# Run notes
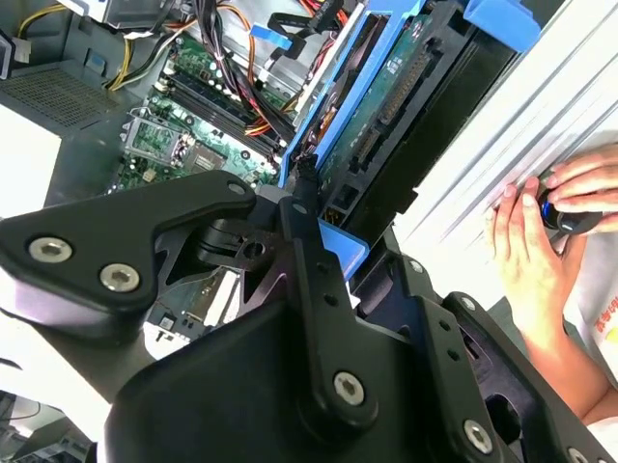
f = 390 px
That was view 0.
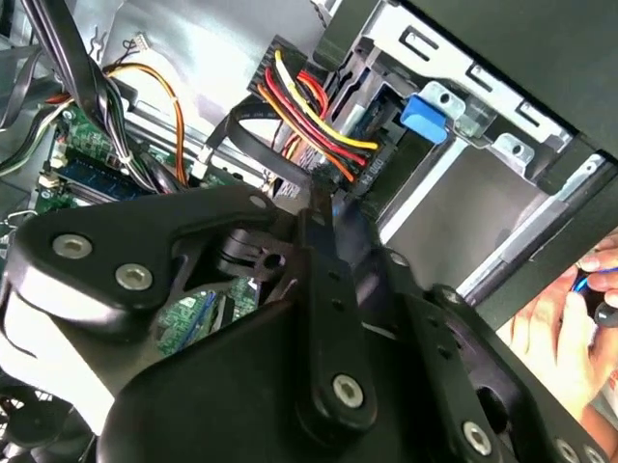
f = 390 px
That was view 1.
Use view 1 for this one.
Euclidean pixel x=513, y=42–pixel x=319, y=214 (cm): 7.7
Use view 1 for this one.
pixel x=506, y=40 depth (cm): 11.1
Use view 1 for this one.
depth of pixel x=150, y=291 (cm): 6.7
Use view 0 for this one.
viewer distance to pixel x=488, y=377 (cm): 10.0
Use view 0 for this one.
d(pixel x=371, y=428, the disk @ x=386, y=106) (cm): 8.7
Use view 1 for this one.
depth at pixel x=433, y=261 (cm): 22.5
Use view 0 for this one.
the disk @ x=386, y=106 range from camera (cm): 11.4
